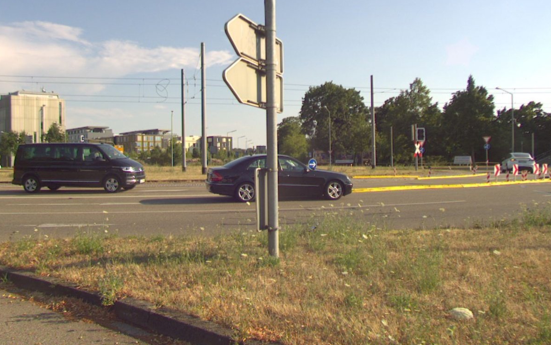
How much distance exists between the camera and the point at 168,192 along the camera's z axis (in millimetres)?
16755

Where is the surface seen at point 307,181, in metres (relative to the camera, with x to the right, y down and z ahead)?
(0.95, 0.27, 14.44)

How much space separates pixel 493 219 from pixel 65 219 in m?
8.94

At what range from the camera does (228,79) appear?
497cm

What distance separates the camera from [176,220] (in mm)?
10344

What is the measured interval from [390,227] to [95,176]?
12.7 meters

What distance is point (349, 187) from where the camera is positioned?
58.9 ft

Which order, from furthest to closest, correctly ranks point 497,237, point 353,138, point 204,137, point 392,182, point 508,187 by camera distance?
point 353,138 > point 204,137 > point 392,182 > point 508,187 > point 497,237

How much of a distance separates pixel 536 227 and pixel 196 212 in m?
7.21

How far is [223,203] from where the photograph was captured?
13407 millimetres

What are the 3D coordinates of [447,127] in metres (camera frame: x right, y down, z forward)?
(23.37, -6.08, 65.30)

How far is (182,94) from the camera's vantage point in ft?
127

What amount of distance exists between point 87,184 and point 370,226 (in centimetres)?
1291

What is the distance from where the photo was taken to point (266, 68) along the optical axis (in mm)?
5867

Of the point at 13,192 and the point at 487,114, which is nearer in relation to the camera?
the point at 13,192

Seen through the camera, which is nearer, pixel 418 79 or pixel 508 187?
pixel 508 187

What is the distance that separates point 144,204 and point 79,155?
700 cm

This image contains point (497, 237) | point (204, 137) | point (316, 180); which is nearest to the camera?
point (497, 237)

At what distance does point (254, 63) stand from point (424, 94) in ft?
234

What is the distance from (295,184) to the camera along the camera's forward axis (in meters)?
14.4

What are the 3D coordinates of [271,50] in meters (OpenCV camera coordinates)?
(-0.05, -1.47, 5.70)

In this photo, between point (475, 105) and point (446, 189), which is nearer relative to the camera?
point (446, 189)

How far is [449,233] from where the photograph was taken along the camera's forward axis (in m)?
7.70
